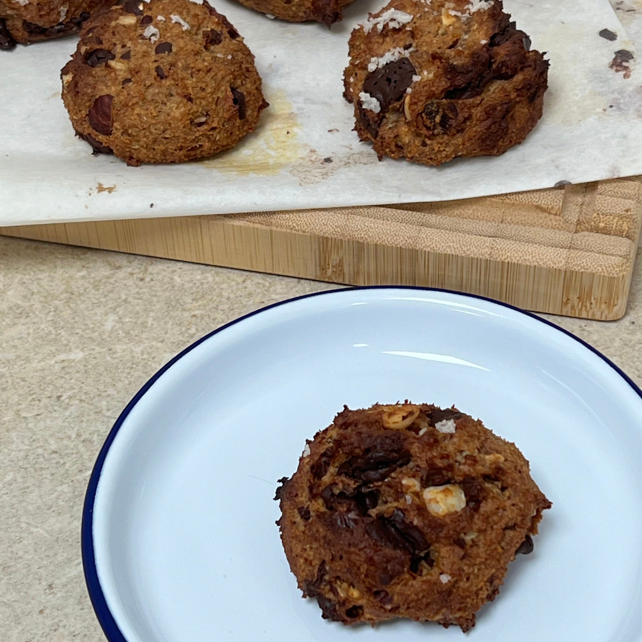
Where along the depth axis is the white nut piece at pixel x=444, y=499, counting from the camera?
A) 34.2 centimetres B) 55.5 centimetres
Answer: A
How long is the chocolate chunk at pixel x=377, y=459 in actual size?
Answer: 1.9 centimetres
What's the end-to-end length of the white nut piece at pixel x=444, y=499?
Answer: 1.1 centimetres
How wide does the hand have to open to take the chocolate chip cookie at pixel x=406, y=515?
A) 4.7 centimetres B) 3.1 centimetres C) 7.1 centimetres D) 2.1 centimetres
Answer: C
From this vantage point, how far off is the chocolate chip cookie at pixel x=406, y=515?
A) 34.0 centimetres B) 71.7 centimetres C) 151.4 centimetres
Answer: A
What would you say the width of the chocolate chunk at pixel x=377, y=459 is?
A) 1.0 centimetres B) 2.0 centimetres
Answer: A
